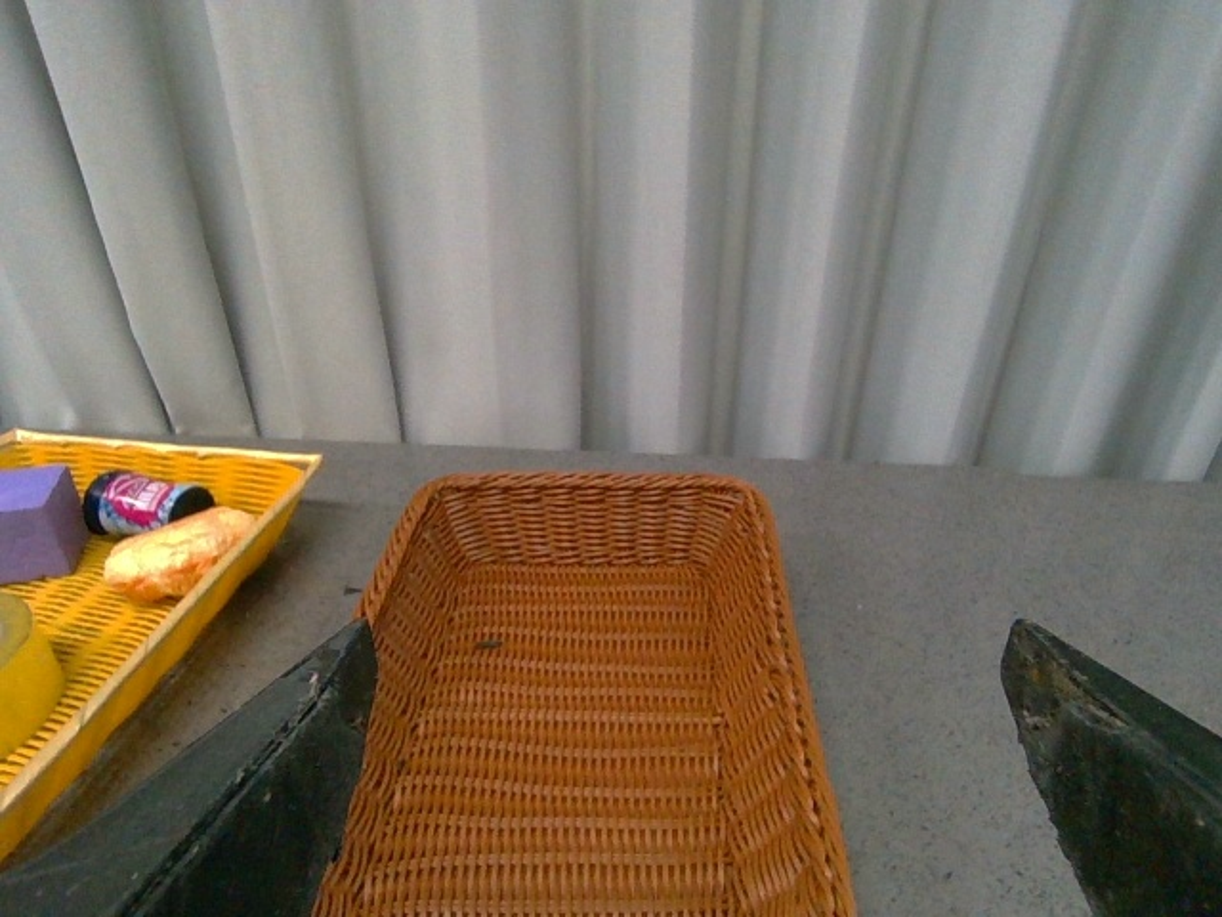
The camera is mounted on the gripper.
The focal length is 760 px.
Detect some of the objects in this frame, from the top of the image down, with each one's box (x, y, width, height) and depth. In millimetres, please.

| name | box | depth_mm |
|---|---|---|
| gray curtain | [0, 0, 1222, 480] | 600 |
| yellow basket | [0, 430, 321, 430] | 485 |
| purple box | [0, 464, 88, 121] | 527 |
| dark purple can | [82, 470, 134, 65] | 556 |
| brown woven basket | [315, 474, 540, 443] | 440 |
| bread loaf | [103, 506, 153, 96] | 494 |
| yellow round object | [0, 592, 65, 166] | 423 |

